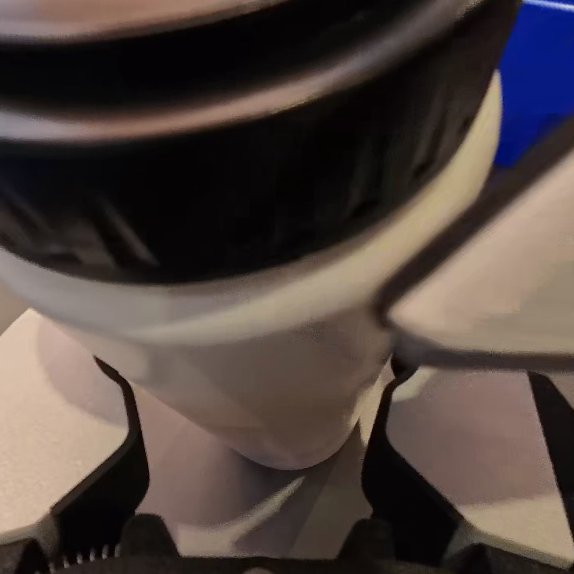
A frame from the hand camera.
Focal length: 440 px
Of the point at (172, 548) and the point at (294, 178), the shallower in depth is the point at (294, 178).
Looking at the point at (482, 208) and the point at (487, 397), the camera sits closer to the point at (482, 208).
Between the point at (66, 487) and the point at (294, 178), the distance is 0.06 metres.
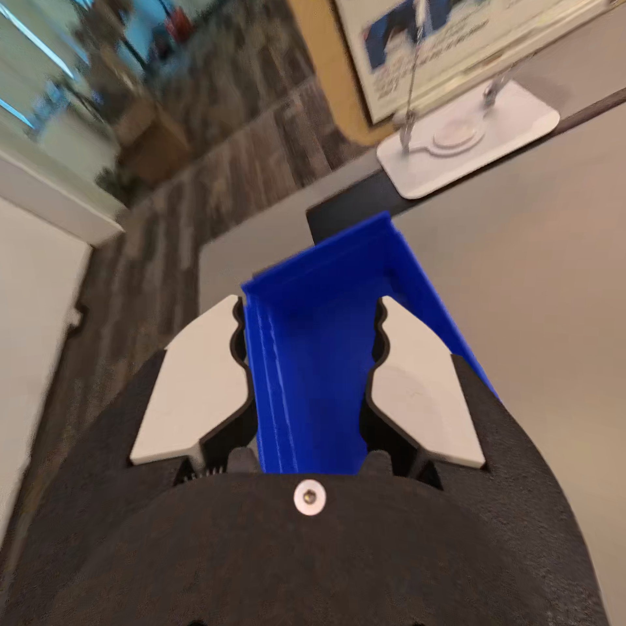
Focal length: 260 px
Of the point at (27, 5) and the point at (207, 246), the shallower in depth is the point at (207, 246).
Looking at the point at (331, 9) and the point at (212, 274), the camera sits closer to the point at (331, 9).
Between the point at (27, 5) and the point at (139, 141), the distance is 3.21 metres.
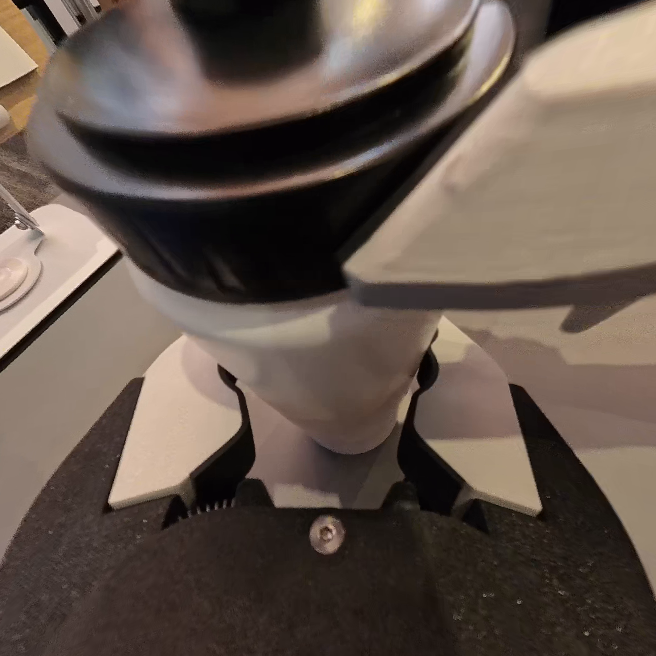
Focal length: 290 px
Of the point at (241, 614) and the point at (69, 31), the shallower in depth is the point at (241, 614).
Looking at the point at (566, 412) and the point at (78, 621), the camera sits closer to the point at (78, 621).
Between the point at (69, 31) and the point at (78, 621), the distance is 4.51 metres.
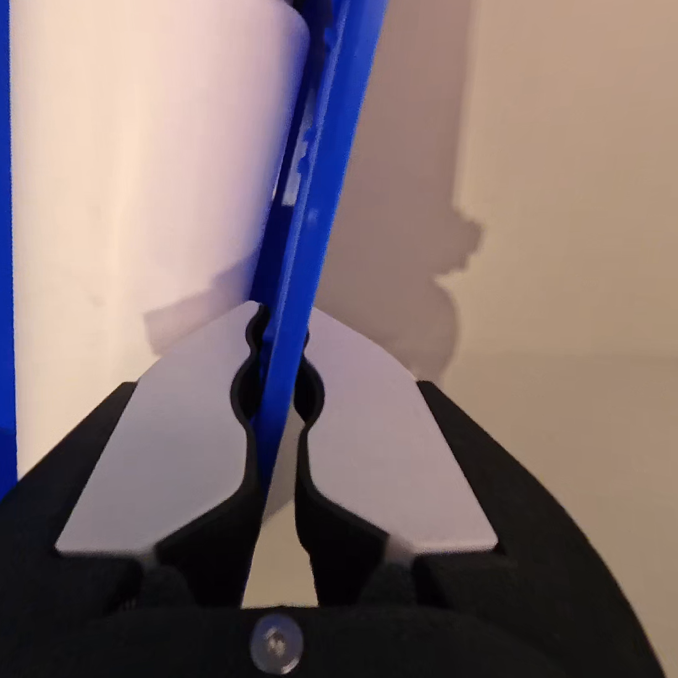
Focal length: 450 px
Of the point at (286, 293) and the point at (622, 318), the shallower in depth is the point at (286, 293).
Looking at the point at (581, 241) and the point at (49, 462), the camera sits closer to the point at (49, 462).
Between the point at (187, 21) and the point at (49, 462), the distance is 0.09 metres.
